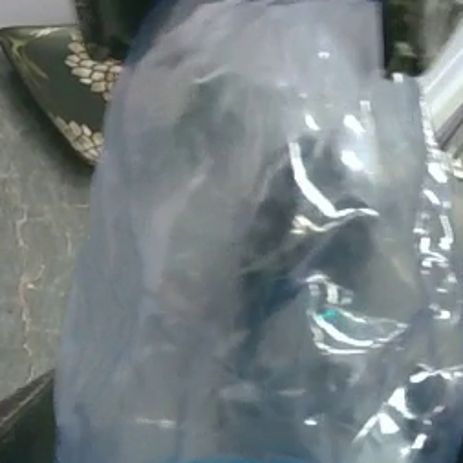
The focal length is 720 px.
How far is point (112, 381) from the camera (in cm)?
9.1
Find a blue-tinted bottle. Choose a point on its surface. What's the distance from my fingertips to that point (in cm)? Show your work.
Where the fingertips would meet: at (238, 374), depth ≈ 14.9 cm
Blue-tinted bottle: at (266, 355), depth ≈ 8.4 cm
Forward = object depth - fingertip depth = 8.4 - 14.9 = -6.5 cm
Right of the fingertips ≈ 0.4 cm
Down from the fingertips ≈ -1.0 cm
Total distance = √(forward² + right² + down²) = √((-6.5)² + 0.4² + (-1.0)²) = 6.6 cm
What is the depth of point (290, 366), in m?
0.084
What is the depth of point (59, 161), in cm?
62.4
